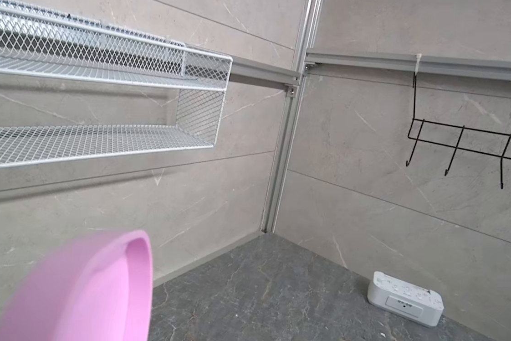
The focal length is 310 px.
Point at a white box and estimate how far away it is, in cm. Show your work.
Pixel: (416, 302)
Opposite edges: (400, 314), (411, 284)
Apparent size = sqrt((411 - 400)**2 + (314 - 284)**2) = 32 px
Physical size ~ 7.1 cm
Distance from the camera = focal length * physical size / apparent size = 310 * 7.1 / 32 = 68.8 cm
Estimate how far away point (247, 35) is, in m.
0.654
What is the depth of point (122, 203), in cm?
54.7
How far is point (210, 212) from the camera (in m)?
0.756
